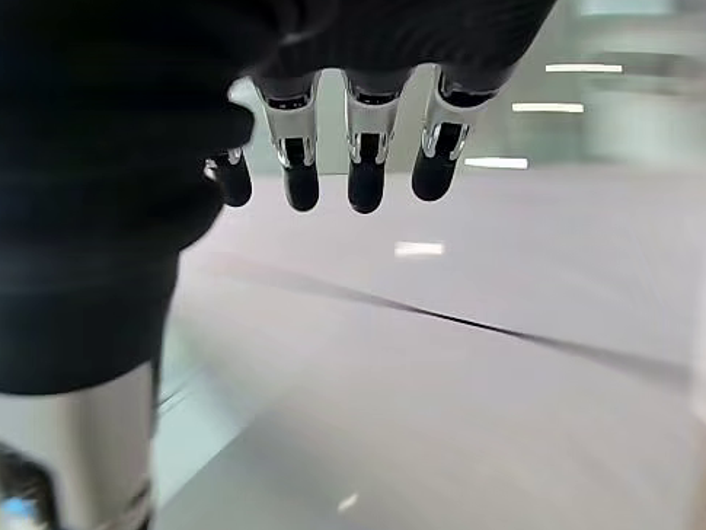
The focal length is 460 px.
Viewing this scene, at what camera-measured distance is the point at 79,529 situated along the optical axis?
7.8 centimetres

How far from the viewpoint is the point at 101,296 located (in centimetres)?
6.4

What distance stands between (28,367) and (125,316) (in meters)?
0.015

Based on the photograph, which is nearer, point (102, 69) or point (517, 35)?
point (102, 69)

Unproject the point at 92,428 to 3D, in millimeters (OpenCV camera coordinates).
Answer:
(-43, 27, 70)

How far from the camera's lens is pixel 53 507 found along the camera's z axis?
0.245 feet

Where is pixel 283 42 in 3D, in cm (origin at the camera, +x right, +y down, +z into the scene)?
(-1.2, -3.8, 8.3)

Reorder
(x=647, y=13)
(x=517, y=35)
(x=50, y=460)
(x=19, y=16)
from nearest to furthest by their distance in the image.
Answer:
(x=19, y=16) → (x=50, y=460) → (x=517, y=35) → (x=647, y=13)

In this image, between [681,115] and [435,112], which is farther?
[681,115]

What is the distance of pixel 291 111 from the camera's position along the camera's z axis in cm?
14.9

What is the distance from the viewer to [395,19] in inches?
3.66

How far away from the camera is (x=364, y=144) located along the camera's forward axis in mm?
177

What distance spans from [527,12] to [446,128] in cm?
5.1

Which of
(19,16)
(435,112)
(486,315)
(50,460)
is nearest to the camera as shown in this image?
(19,16)

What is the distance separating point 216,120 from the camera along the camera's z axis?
0.070 metres

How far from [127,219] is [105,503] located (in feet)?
0.182

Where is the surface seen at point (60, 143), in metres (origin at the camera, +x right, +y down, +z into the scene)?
(-0.033, -0.014, 0.052)

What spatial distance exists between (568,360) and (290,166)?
54.9cm

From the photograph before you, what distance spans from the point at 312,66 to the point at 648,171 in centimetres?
46.8

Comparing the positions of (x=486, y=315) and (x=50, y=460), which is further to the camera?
(x=486, y=315)

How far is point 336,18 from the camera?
8.8 centimetres

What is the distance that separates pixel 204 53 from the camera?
64mm
